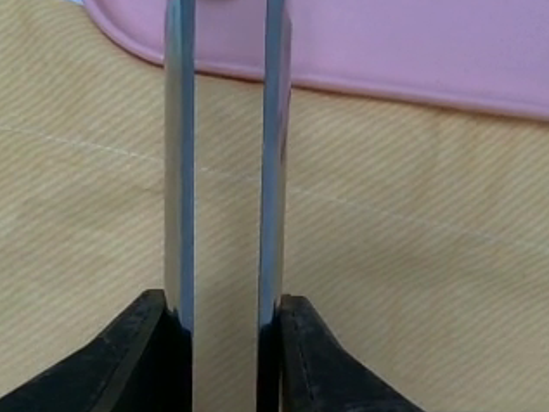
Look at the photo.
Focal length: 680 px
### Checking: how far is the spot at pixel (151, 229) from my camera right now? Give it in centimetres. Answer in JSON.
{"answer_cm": 19.3}

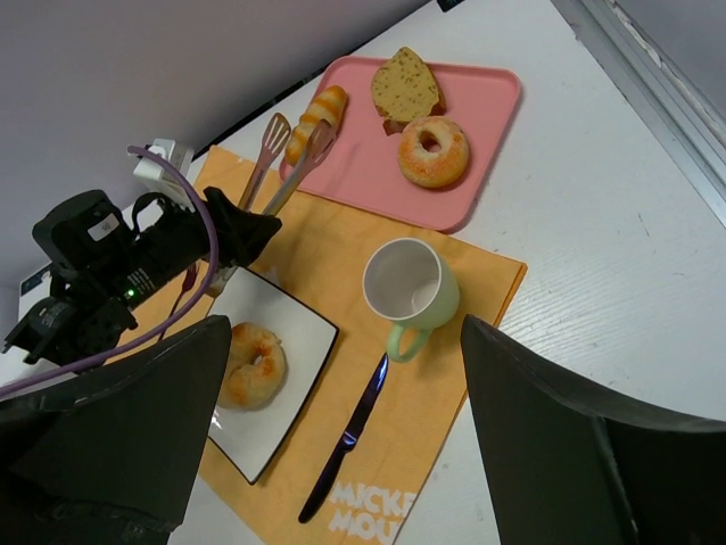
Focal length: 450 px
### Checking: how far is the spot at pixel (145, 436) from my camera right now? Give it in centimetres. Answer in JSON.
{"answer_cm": 9.2}

